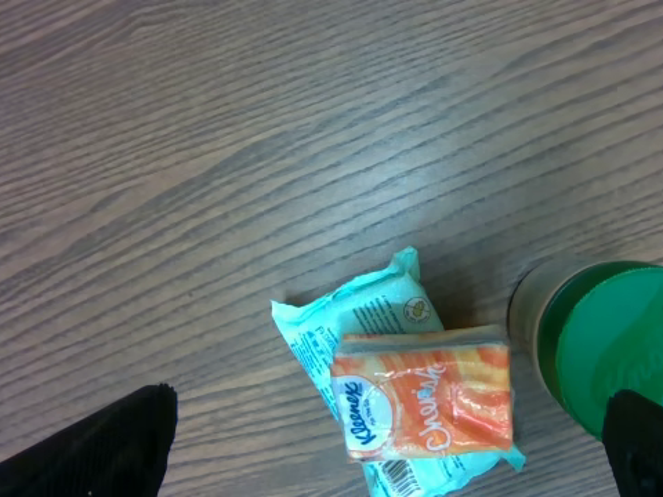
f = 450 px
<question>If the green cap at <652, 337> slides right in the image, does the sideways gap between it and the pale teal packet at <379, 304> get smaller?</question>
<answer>No.</answer>
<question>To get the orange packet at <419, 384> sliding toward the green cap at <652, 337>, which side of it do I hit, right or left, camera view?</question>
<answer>Left.</answer>
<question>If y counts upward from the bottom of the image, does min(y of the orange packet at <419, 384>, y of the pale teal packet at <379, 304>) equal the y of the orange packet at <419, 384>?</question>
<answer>Yes.</answer>
